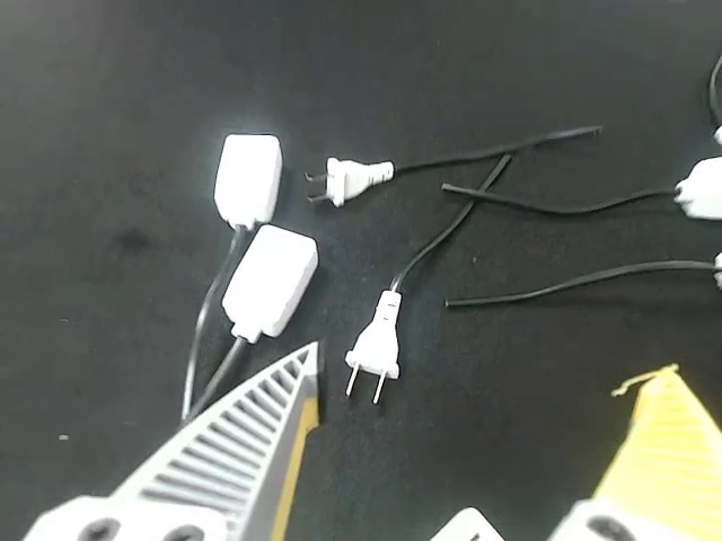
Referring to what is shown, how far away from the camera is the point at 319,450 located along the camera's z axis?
0.227 metres

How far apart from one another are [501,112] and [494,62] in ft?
0.163

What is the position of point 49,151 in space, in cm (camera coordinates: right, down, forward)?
(-18.4, -6.9, 31.6)

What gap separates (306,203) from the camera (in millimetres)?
298

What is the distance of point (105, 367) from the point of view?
24.5 centimetres

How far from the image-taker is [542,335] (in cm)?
25.8

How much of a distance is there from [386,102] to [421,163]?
6.0 centimetres

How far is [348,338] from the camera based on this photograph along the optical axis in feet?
0.836

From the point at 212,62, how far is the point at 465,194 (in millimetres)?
200

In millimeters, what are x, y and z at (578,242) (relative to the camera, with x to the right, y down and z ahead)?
(128, -12, 287)

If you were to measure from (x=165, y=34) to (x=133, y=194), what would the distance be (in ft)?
0.485

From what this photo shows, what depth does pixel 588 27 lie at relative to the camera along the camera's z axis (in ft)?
1.272

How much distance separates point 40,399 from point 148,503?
19.9cm

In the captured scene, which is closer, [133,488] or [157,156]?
[133,488]

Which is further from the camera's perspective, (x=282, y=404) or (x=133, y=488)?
(x=282, y=404)

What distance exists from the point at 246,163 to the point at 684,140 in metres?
0.276

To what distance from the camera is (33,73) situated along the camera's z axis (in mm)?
352

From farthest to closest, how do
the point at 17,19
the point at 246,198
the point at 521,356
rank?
the point at 17,19 > the point at 246,198 > the point at 521,356

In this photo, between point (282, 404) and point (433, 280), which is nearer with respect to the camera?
point (282, 404)

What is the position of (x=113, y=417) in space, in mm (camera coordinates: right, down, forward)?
(-107, 70, 233)

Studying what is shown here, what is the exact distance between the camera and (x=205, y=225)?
28.9 centimetres

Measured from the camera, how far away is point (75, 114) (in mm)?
332

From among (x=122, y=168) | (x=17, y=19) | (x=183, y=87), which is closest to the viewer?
(x=122, y=168)
